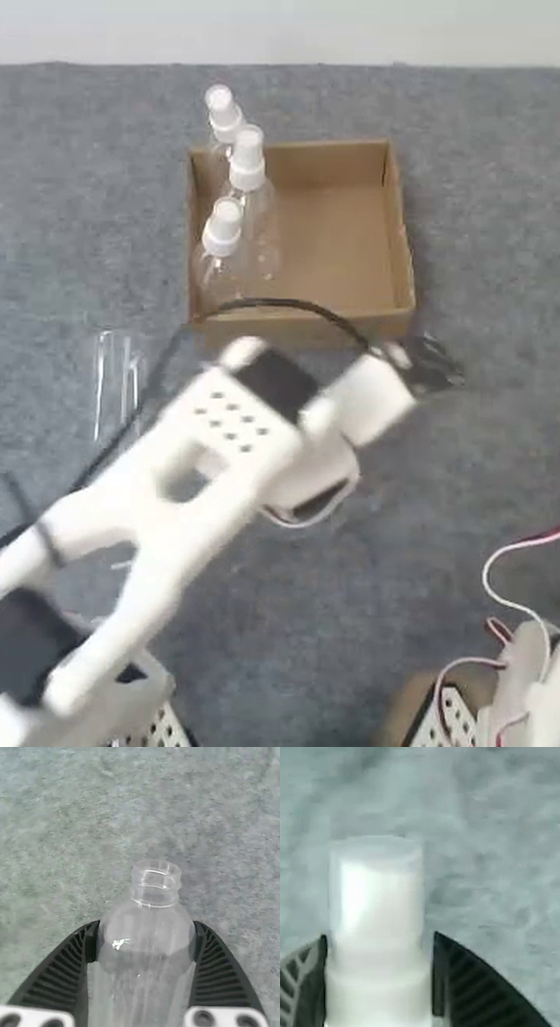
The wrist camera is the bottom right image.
> How far away from the viewer does point column 299, row 896 sit, in centimeters? No need to be exact. Leave out the unit.
17
> How far away from the viewer does point column 425, row 798 sit, in centimeters? No need to be exact. Leave out the unit.
16
> How far away from the viewer does point column 352, row 829 sit, in centimeters? No need to be exact. Leave out the unit.
16
> How far away from the viewer does point column 518, row 1004 sit, in centimeters? No need to be exact. Leave out the unit.
11
